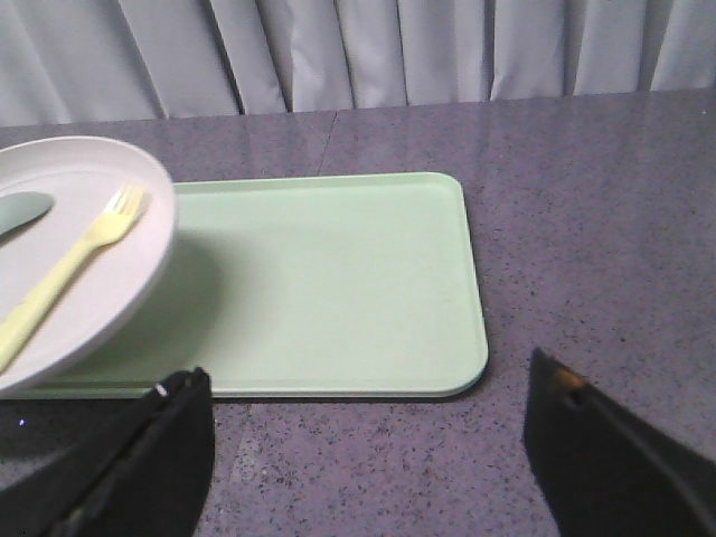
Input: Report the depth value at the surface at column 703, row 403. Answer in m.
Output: 0.316
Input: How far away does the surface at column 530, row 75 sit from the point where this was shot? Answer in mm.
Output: 667
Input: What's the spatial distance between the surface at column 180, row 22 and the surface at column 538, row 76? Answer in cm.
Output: 43.8
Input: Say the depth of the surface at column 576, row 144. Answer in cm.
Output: 57.8
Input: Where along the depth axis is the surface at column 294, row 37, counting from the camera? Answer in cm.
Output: 68.5
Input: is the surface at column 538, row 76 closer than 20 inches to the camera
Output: no
